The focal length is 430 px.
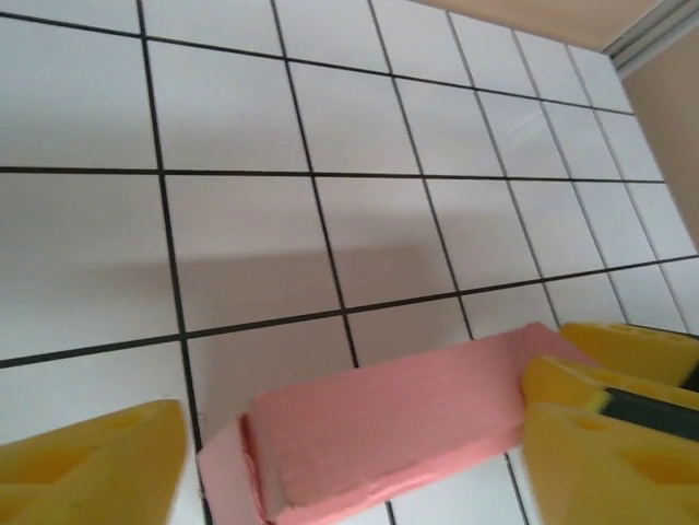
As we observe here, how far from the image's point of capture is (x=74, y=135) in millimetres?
243

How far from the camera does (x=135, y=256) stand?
236 mm

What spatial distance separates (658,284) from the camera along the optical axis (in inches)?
18.11

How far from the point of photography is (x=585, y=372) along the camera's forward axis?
16.1cm

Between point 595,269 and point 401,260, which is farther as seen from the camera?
point 595,269

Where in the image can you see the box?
[382,421]

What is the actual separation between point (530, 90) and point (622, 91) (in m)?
0.204

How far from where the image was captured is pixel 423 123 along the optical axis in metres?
0.377

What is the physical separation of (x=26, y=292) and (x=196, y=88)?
163 mm

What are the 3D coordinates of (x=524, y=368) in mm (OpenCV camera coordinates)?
(77, 45, 187)

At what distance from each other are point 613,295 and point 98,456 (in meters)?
0.460

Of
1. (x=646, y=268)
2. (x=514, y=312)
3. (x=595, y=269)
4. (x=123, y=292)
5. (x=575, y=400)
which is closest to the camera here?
(x=575, y=400)

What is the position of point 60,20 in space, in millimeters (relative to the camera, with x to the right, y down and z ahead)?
(-175, -149, 261)

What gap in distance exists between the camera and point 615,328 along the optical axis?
224mm

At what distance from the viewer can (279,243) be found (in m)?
0.278

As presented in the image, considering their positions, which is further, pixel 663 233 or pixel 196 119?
pixel 663 233

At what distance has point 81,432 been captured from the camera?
7.5cm

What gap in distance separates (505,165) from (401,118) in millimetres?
116
